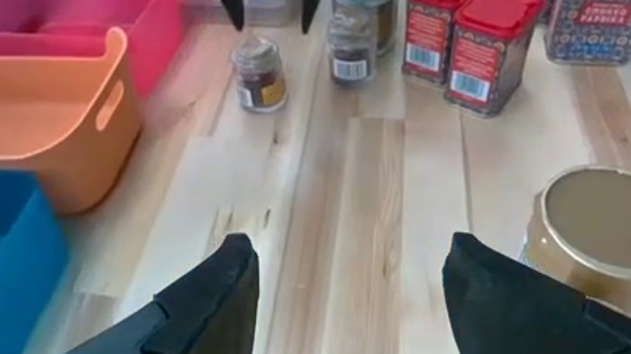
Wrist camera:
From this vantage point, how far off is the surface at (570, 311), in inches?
2.8in
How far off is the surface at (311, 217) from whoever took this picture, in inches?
14.0in
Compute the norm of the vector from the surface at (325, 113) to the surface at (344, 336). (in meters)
0.197m
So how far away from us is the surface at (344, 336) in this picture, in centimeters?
29.9cm
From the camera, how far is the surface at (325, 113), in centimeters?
42.8cm
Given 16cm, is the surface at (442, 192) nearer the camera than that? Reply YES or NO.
NO
